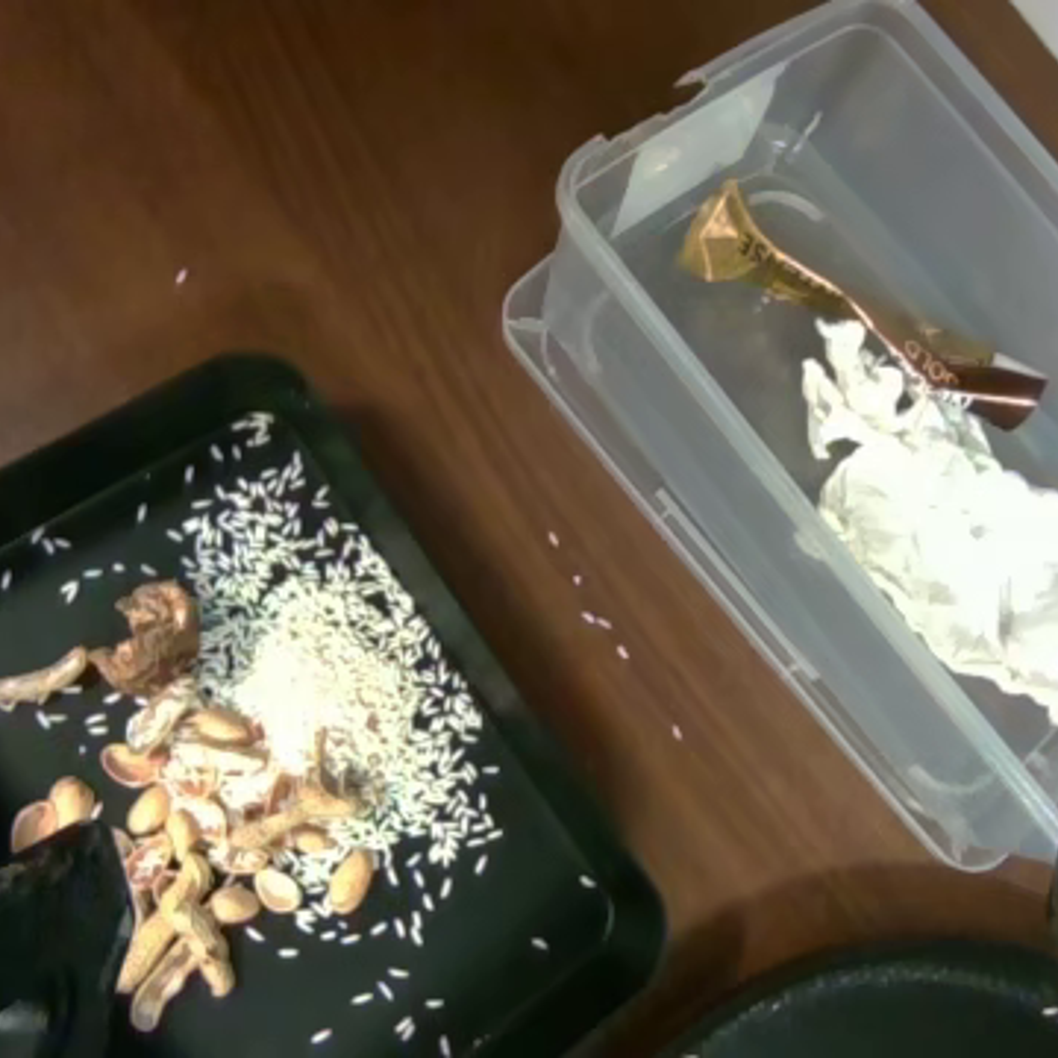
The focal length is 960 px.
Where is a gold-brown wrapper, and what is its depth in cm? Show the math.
Position in the image: (730, 251)
Edge pixels: (697, 217), (1019, 422)
Apparent size = sqrt((1019 - 697)^2 + (422 - 217)^2) = 382 px
Actual size: about 17.0 cm
Depth = focal length * actual size / apparent size = 960 * 17.0 / 382 = 42.7 cm
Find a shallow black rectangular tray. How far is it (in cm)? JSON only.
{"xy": [542, 950], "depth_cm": 35.7}
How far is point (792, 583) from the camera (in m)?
0.382
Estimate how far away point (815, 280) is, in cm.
41.0
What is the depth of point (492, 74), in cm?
44.9
